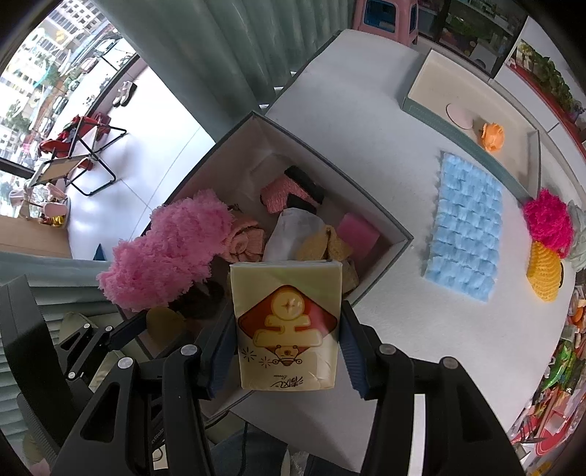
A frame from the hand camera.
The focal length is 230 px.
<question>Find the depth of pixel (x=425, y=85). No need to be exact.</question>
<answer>10 in</answer>
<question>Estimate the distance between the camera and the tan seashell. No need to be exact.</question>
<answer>not in this picture</answer>
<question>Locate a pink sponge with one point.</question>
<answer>(x=357, y=231)</answer>
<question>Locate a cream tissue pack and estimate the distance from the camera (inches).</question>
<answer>(x=288, y=326), 4 in</answer>
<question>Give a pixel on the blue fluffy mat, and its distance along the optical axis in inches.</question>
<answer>(x=465, y=227), 9 in</answer>
